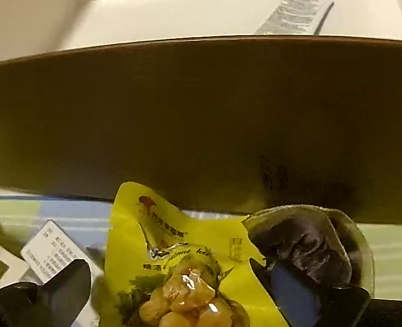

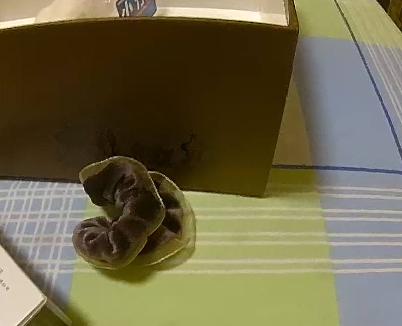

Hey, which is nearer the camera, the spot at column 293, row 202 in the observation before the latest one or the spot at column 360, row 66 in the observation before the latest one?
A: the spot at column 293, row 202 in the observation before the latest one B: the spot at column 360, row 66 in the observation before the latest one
B

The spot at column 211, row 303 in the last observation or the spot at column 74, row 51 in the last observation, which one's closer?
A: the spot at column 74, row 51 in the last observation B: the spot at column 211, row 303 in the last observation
A

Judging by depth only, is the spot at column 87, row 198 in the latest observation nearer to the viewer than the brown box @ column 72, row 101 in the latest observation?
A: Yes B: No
B

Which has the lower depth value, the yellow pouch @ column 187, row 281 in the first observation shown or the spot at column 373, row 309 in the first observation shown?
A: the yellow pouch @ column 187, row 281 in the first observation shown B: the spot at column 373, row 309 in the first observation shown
B

